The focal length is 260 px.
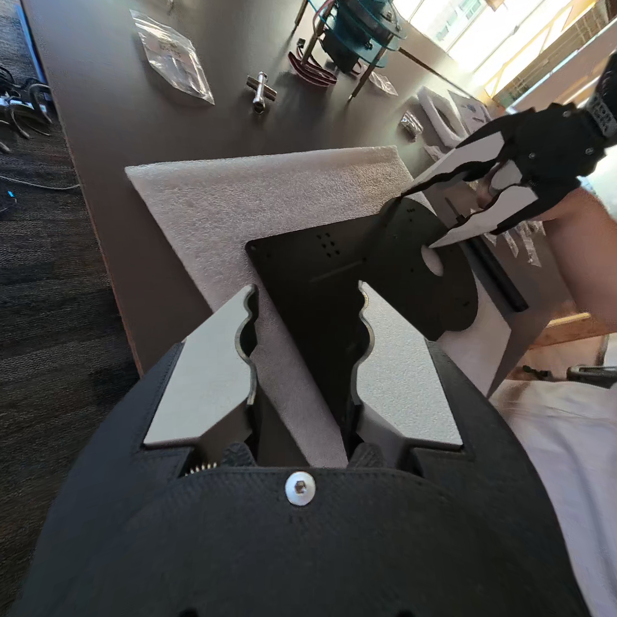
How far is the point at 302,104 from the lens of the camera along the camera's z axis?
26.1 cm

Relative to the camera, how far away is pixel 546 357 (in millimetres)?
2846

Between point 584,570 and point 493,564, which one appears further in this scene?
point 584,570

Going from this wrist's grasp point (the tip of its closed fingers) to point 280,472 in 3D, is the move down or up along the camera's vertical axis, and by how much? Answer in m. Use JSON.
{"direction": "down", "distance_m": 0.048}

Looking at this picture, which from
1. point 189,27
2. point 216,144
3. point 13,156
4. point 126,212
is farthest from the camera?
point 13,156

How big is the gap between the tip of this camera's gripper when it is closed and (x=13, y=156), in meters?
1.542

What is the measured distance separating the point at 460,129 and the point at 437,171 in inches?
14.36

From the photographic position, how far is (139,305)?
124mm

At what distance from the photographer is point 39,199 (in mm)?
1002

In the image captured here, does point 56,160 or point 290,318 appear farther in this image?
point 56,160

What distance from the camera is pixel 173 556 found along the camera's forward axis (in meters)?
0.042

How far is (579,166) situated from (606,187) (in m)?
7.408

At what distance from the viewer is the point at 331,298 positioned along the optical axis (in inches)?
7.28

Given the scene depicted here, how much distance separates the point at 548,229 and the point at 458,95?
1.698ft

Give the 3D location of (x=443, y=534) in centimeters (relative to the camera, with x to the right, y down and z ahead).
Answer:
(2.3, 3.9, 4.4)

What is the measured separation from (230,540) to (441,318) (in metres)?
0.251

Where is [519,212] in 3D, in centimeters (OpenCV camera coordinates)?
(20.4, -9.3, 25.1)

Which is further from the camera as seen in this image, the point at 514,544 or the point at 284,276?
the point at 284,276

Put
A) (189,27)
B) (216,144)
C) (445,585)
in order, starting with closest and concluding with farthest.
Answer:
(445,585)
(216,144)
(189,27)

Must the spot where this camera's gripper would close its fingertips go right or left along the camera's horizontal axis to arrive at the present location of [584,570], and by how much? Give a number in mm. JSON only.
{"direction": "right", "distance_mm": 209}

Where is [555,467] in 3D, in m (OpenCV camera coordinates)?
(0.235, 0.152, 0.247)

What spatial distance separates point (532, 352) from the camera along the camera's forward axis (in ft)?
8.936

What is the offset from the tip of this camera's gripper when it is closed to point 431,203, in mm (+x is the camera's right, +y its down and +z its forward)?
(162, -123, 187)

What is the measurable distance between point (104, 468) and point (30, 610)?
0.068ft

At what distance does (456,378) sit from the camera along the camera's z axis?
0.255 ft

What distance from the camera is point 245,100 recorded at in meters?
0.216

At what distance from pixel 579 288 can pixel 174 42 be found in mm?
503
